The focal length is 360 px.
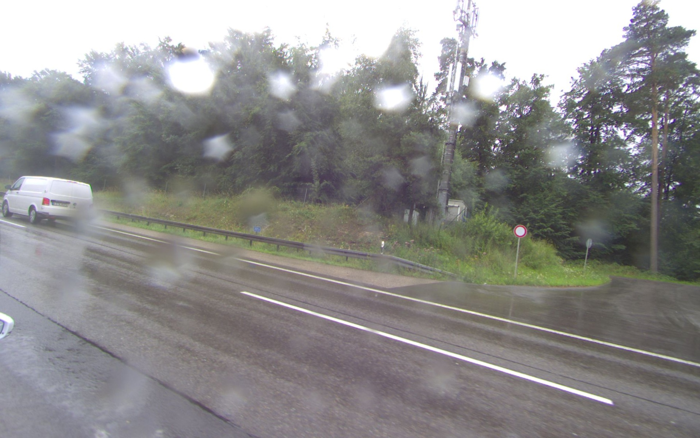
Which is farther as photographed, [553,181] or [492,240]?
[553,181]

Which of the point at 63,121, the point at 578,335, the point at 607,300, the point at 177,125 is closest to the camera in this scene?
the point at 578,335

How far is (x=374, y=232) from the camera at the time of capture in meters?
19.2

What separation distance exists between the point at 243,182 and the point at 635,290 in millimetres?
27503

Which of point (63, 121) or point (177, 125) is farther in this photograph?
point (63, 121)

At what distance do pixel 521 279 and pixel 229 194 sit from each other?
20085 millimetres

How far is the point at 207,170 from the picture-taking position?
126 ft

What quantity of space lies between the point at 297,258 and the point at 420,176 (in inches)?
295

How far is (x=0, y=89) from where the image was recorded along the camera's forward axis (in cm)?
6377

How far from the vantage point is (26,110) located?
4915 centimetres

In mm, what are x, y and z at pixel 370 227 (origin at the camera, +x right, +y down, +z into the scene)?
(1055, -79, 19532)

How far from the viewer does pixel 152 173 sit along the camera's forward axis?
38231 millimetres

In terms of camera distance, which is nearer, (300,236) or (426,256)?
(426,256)

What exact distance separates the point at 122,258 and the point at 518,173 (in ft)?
148

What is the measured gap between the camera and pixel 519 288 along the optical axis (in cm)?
1469

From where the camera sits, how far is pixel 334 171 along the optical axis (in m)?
26.4

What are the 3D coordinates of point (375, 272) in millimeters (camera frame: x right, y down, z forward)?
(993, 1772, 15037)

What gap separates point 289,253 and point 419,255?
21.8 feet

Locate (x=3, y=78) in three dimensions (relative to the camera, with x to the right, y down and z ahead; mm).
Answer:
(-63079, -26168, 65141)

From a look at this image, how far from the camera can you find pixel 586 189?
41.8 metres

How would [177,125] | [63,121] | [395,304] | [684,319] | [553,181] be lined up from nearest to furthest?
[684,319] → [395,304] → [177,125] → [553,181] → [63,121]

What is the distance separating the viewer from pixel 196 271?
8.76 meters

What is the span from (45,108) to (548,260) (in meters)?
63.3
